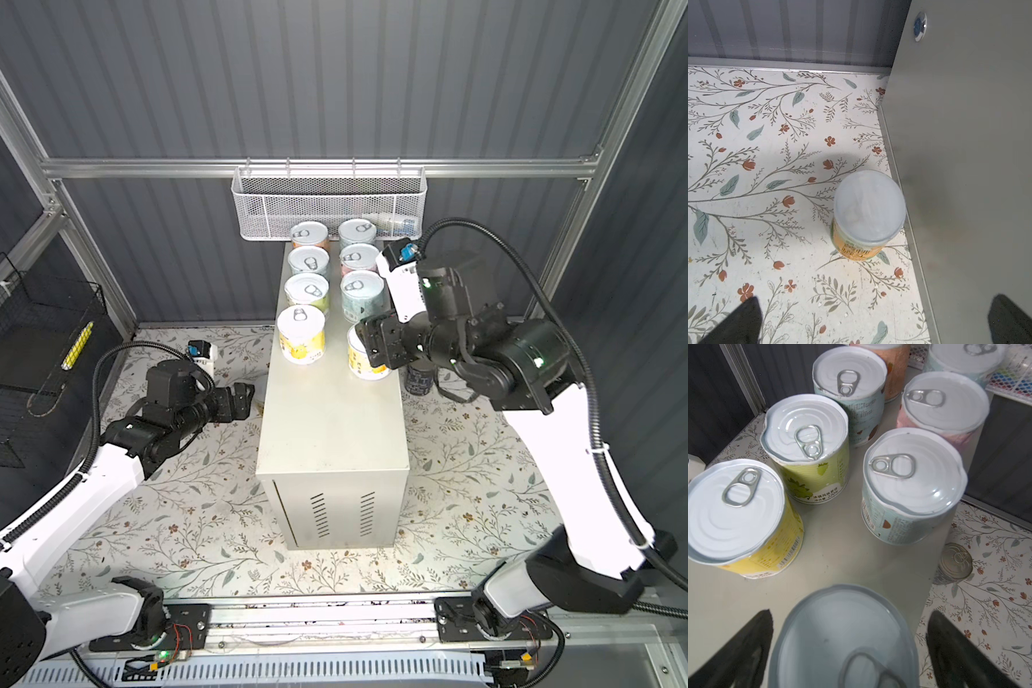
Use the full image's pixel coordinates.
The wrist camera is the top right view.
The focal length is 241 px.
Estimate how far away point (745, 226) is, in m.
0.292
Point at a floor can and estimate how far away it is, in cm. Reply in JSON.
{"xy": [868, 209], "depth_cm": 24.3}
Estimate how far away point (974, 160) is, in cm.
19.7
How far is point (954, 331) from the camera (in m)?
0.240
